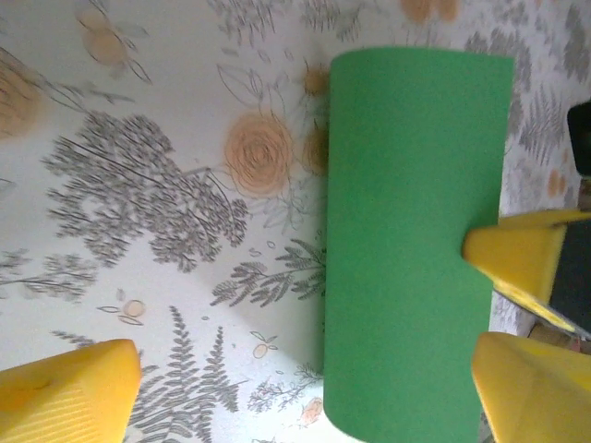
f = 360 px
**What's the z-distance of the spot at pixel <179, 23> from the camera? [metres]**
Approx. 0.148 m.

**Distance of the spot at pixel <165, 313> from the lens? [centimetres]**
Approx. 15.8 cm.

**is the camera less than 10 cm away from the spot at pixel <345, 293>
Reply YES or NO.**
NO.

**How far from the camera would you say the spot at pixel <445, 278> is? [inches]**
Approx. 6.7 in.

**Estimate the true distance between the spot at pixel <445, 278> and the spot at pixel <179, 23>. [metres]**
Approx. 0.163 m.

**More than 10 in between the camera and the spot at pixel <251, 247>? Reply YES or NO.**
NO.

